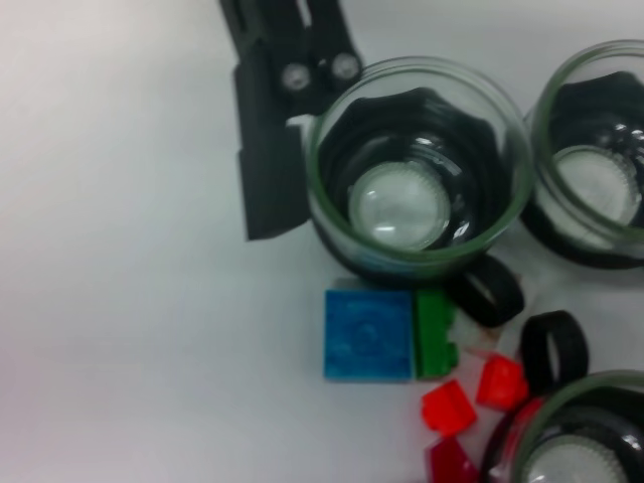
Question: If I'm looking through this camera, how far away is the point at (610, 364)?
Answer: Roughly 23.1 cm.

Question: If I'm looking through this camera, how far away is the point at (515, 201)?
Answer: Roughly 20.0 cm.

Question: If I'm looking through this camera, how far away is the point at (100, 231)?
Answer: Roughly 24.5 cm.

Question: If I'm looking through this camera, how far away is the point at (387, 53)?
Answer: Roughly 27.3 cm.

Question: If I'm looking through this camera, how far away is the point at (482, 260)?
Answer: Roughly 21.2 cm.

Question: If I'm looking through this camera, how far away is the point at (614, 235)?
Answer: Roughly 20.1 cm.

